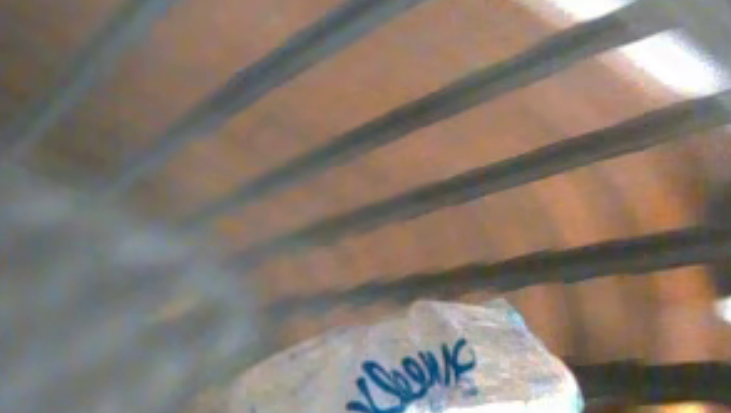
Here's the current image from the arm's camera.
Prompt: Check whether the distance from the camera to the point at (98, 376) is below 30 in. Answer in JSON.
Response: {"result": true}

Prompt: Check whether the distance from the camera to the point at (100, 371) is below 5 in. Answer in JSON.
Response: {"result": false}

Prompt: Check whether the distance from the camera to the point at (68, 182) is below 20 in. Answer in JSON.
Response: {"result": true}

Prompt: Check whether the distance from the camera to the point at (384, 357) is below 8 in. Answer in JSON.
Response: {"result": true}

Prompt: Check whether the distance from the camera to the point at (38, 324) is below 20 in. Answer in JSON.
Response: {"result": true}

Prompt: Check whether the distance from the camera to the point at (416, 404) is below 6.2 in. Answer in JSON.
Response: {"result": true}

